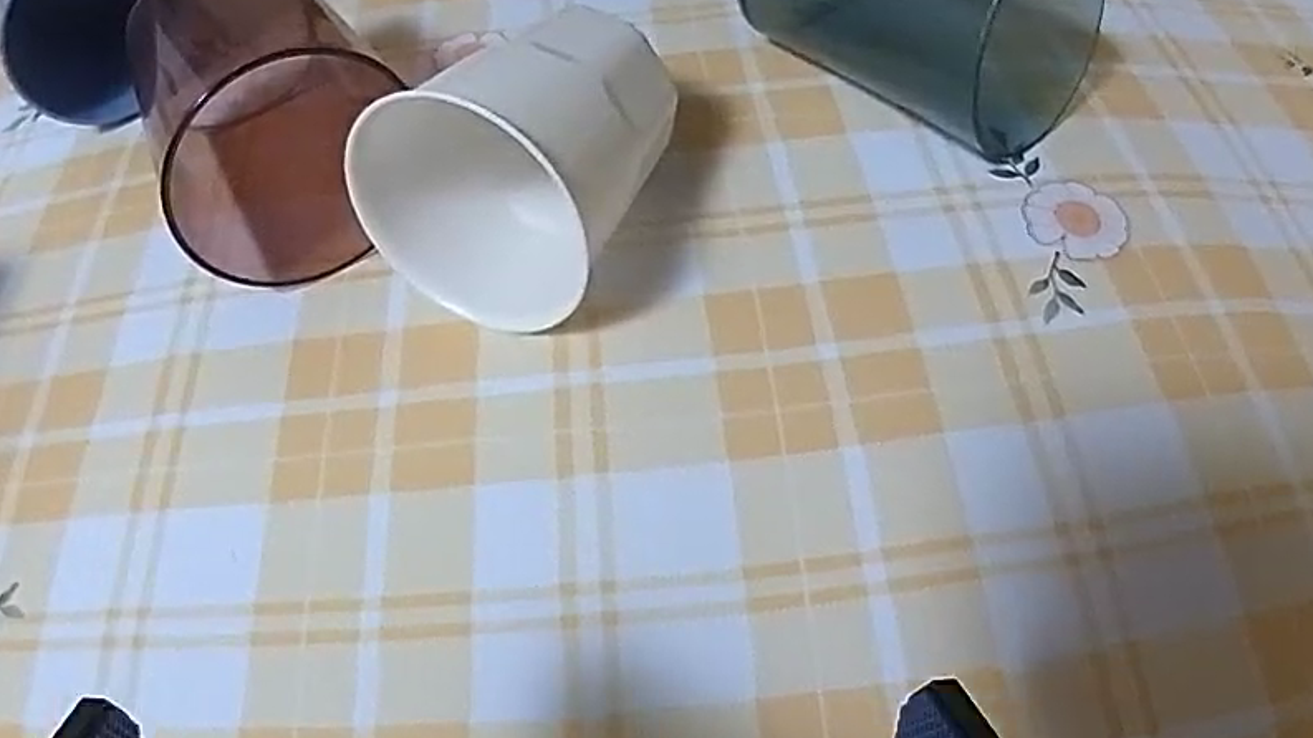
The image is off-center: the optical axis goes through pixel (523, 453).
Relative to the camera, what is the 3D location of the white cup? Give three values in metres along the axes x right, y down, z forward.

(-0.004, -0.063, 0.235)

